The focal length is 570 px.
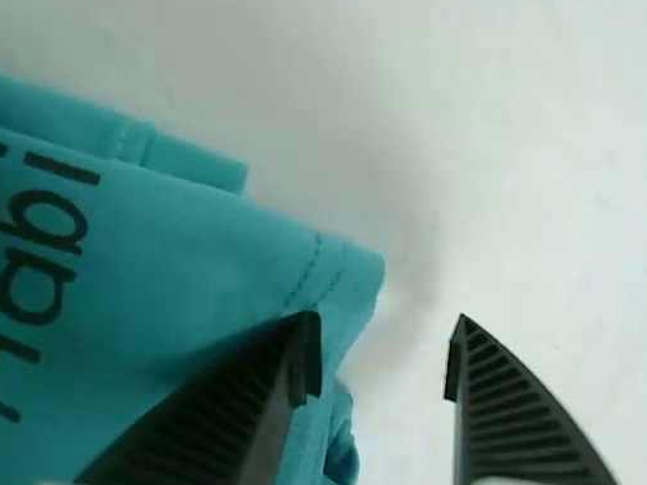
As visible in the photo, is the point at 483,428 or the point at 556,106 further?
the point at 556,106

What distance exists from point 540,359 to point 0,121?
0.129 m

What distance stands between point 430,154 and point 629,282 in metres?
0.057

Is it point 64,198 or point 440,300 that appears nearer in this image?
point 64,198

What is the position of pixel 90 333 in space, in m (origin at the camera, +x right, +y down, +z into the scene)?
(-0.046, 0.018, 0.117)

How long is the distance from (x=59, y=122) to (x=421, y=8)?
7.4 centimetres

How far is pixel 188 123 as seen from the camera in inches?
4.74

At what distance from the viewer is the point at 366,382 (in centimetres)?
14.2

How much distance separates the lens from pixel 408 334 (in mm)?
137

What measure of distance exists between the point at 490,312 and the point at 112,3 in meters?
0.104

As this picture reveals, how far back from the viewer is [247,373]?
10.6cm

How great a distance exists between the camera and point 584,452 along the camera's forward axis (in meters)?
0.085

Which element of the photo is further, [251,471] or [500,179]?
[500,179]

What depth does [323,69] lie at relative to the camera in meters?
0.116

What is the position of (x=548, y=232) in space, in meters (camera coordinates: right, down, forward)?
(0.051, -0.002, 0.127)

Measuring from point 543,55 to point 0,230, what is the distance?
0.362ft

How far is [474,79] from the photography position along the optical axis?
116mm

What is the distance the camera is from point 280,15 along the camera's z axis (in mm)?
113

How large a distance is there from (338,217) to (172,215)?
0.036 meters

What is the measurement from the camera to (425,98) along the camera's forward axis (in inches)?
4.63

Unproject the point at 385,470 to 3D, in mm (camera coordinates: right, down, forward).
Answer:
(17, 61, 151)

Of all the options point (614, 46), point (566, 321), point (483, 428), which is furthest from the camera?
point (566, 321)

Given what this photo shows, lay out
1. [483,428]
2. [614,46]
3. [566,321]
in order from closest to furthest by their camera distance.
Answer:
[483,428], [614,46], [566,321]
